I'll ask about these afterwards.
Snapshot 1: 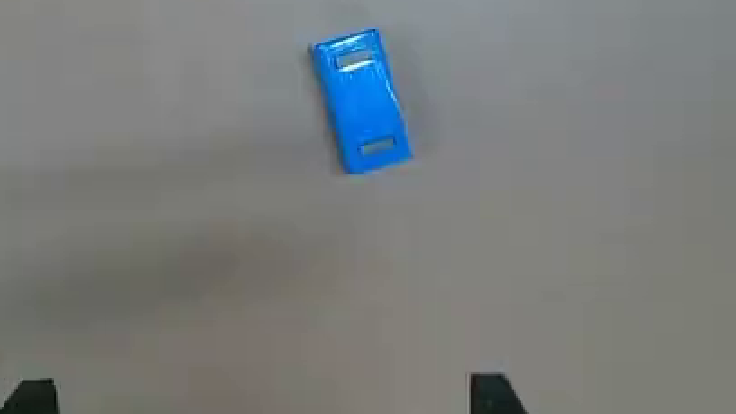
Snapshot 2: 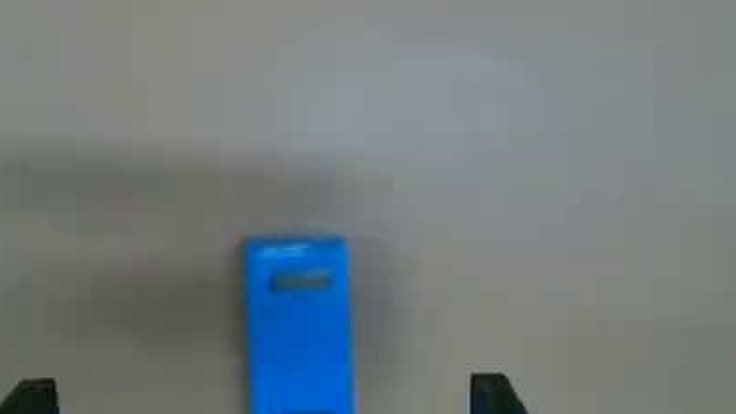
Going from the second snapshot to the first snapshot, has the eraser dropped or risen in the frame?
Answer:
Risen
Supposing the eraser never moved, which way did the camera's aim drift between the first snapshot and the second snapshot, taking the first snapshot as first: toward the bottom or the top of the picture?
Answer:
The top
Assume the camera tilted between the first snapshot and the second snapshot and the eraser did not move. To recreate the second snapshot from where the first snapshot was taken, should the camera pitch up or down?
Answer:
Up
